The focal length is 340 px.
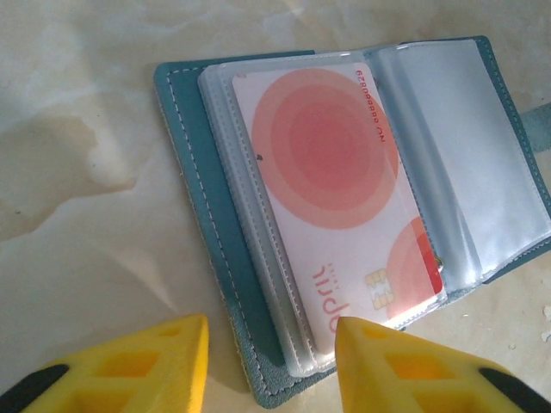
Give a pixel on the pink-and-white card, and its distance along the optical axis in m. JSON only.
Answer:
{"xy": [331, 172], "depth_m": 0.107}

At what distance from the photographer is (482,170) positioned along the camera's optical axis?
0.14m

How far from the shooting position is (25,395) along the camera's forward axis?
5.5 cm

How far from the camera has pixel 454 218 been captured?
0.12 meters

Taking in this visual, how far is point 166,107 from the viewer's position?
0.10 m

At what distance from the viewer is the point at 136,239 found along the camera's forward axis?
0.09 meters

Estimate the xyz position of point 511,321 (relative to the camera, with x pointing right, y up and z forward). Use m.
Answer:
(0.104, -0.048, 0.144)

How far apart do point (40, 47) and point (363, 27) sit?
118mm

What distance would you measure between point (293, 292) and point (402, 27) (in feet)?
0.42

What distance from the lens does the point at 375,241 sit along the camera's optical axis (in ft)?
0.36

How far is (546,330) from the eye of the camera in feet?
0.50

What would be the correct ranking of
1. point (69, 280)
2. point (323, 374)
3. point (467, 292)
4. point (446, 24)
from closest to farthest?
point (69, 280) < point (323, 374) < point (467, 292) < point (446, 24)

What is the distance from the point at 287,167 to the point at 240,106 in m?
0.02

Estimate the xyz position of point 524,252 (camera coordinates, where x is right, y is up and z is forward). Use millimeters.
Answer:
(106, -18, 139)

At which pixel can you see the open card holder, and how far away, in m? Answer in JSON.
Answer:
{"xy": [185, 129], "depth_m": 0.098}

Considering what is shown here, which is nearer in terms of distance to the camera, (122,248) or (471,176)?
(122,248)

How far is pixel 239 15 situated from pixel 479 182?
4.44 inches

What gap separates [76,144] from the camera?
0.09m

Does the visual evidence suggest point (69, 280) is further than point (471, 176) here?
No
